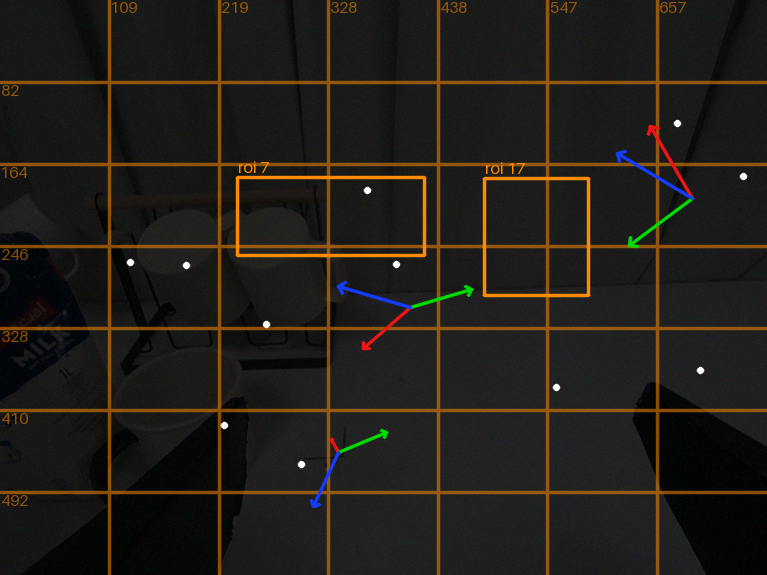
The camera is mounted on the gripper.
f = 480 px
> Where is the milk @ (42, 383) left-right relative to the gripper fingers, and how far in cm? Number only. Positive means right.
-23.4
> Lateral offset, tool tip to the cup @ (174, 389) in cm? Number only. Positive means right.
-18.9
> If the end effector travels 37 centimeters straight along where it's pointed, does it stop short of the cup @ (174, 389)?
no
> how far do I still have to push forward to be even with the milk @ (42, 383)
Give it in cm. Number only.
16.4
